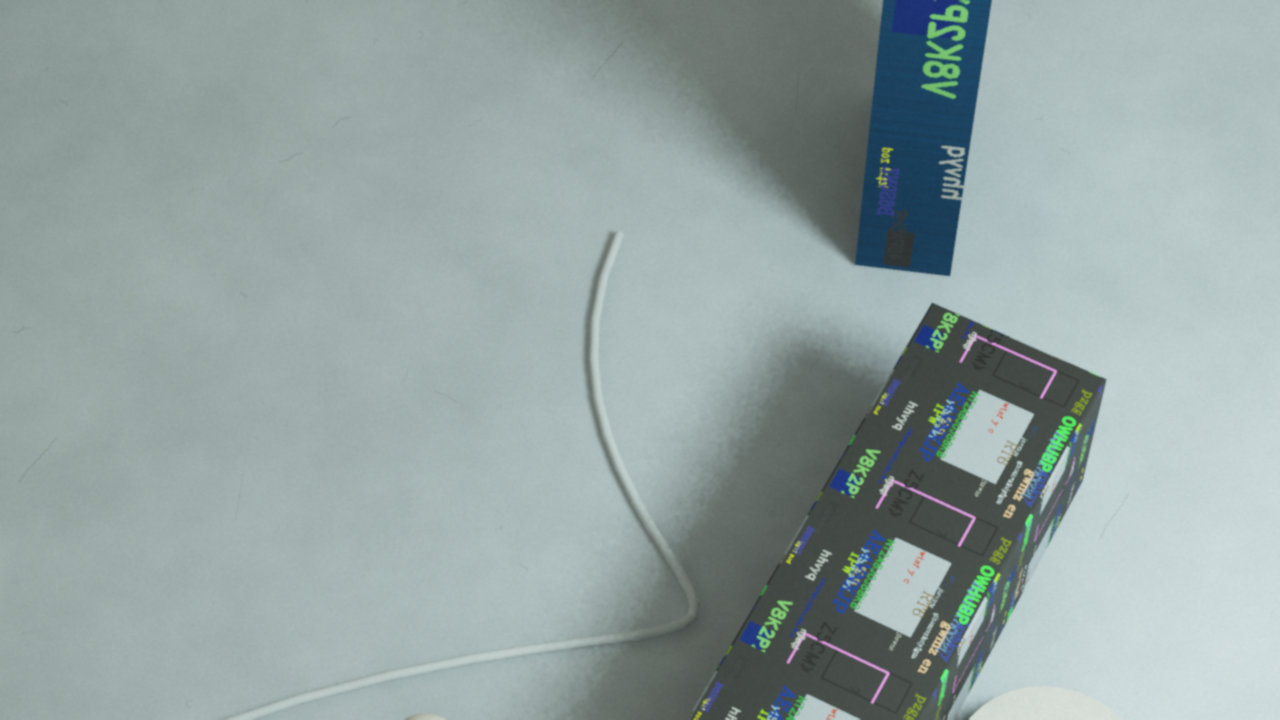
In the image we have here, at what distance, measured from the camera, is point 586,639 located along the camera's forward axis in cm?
110.6

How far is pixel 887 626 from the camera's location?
103.5cm

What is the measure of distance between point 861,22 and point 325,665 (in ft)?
1.110

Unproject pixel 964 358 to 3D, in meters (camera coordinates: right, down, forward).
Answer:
(0.109, -0.001, 1.090)

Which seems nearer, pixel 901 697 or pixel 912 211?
pixel 901 697

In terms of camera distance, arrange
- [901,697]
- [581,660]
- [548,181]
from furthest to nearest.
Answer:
[548,181] > [581,660] > [901,697]

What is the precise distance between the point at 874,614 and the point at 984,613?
3.8cm

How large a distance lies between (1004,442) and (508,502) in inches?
7.13

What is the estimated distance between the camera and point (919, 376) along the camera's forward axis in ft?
3.562

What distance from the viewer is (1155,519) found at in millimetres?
1136

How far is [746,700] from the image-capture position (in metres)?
1.021

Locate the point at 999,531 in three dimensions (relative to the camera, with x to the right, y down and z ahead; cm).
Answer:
(11.7, 5.6, 105.4)

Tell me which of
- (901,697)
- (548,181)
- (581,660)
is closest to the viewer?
(901,697)

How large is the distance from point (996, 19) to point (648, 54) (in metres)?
0.136

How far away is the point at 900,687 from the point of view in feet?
3.358

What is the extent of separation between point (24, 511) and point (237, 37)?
0.717ft

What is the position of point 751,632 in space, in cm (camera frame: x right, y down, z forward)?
(3.6, 8.7, 103.4)

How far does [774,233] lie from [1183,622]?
212mm

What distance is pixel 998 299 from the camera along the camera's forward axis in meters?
1.186

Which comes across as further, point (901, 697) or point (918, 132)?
point (918, 132)

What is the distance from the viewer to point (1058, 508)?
1.112 m

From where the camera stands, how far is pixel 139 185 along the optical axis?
1.212 meters
